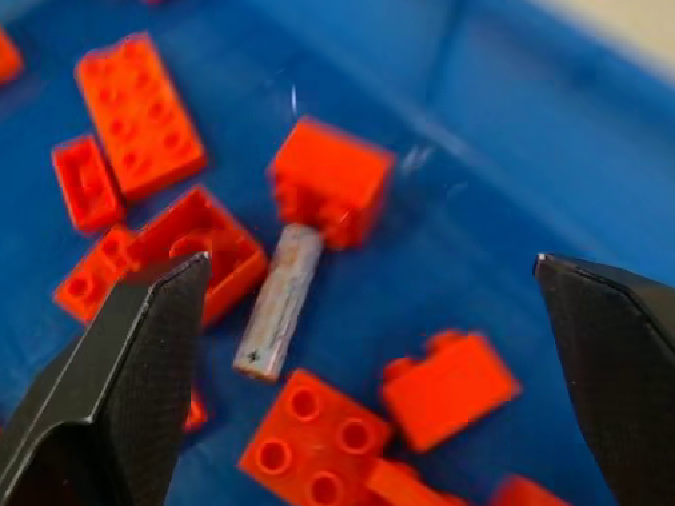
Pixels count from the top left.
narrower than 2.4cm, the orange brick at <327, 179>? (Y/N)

N

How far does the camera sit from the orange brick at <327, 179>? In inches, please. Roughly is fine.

6in

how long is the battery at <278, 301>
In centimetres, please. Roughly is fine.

5cm

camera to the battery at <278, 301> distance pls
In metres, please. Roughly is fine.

0.16m

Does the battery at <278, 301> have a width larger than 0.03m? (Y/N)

N

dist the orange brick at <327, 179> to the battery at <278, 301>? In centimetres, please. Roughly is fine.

4cm

